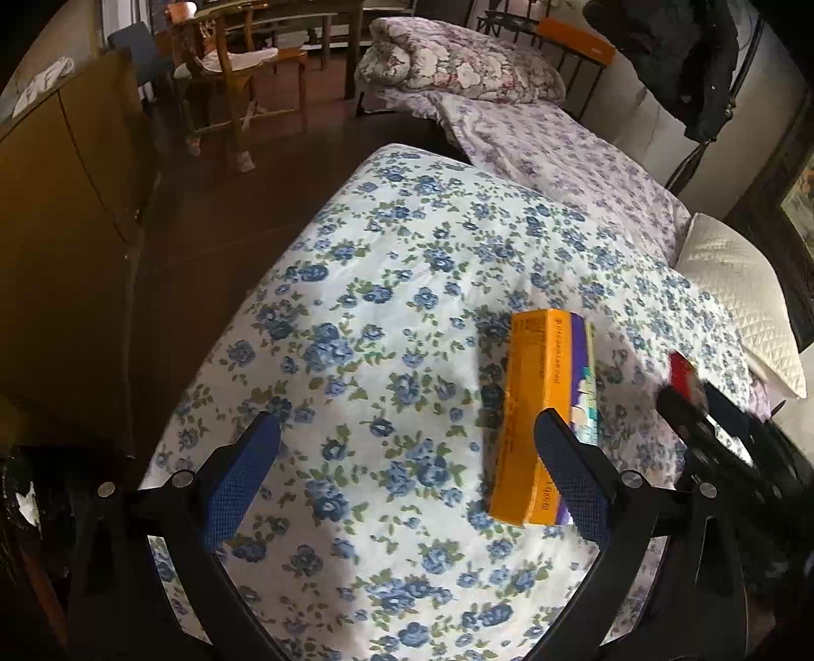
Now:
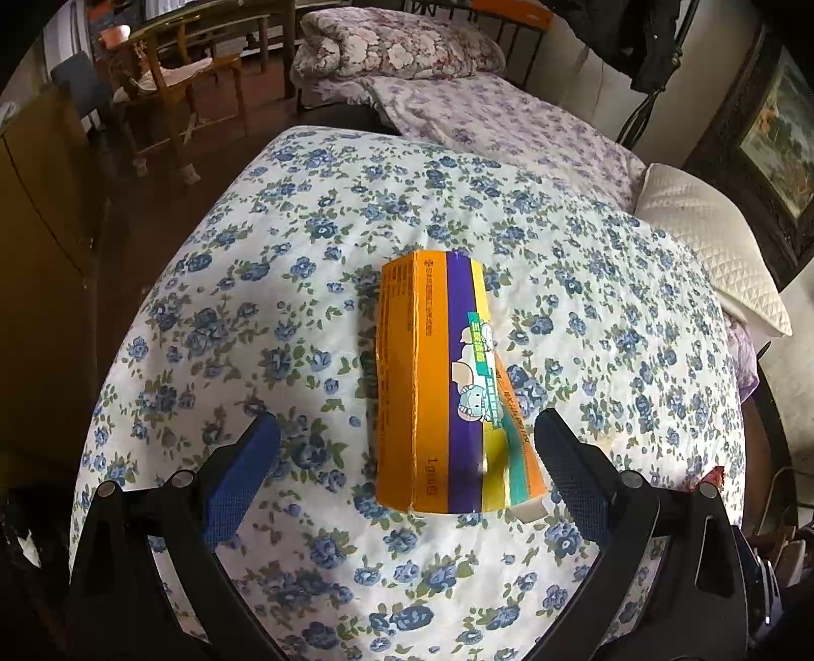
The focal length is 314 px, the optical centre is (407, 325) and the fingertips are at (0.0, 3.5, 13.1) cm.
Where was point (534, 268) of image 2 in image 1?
[611, 323]
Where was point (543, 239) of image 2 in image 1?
[617, 296]
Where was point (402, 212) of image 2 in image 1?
[510, 257]
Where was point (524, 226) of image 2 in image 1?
[604, 283]
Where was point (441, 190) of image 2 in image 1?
[539, 239]
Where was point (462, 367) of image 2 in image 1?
[578, 411]
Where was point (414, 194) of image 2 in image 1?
[518, 240]
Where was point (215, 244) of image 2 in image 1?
[330, 257]
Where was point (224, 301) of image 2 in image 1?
[346, 319]
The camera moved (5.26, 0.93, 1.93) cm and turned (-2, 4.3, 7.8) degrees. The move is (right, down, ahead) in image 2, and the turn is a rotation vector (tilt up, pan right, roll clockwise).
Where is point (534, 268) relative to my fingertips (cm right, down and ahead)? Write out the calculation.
Same point in image 1: (611, 323)
Lens distortion: too large to triangulate
Depth by eye ≈ 18.9 cm
Right of the camera ≈ 8.2 cm
Down from the camera ≈ -3.7 cm
From the fingertips = (right, down, depth) − fingertips = (8.2, -3.7, 18.9) − (0.0, 3.5, 13.1) = (8.2, -7.2, 5.8) cm
Between the fingers? no
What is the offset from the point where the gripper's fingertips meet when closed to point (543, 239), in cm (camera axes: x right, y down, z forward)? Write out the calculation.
Same point in image 1: (617, 296)
Lens distortion: too large to triangulate
Depth by eye ≈ 20.6 cm
Right of the camera ≈ 9.8 cm
Down from the camera ≈ -6.3 cm
From the fingertips = (right, down, depth) − fingertips = (9.8, -6.3, 20.6) − (0.0, 3.5, 13.1) = (9.8, -9.8, 7.5) cm
Between the fingers? no
